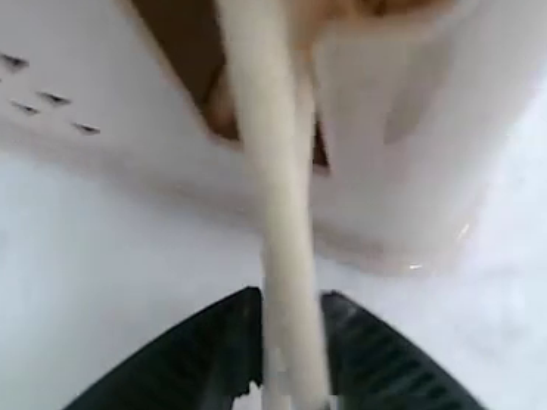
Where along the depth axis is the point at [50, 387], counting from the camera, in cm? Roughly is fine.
about 18 cm

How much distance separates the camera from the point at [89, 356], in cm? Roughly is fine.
about 18 cm

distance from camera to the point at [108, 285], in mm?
about 183 mm

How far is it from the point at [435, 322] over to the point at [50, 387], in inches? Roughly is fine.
about 4 in

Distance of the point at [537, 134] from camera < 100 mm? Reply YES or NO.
NO

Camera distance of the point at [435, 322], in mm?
about 171 mm

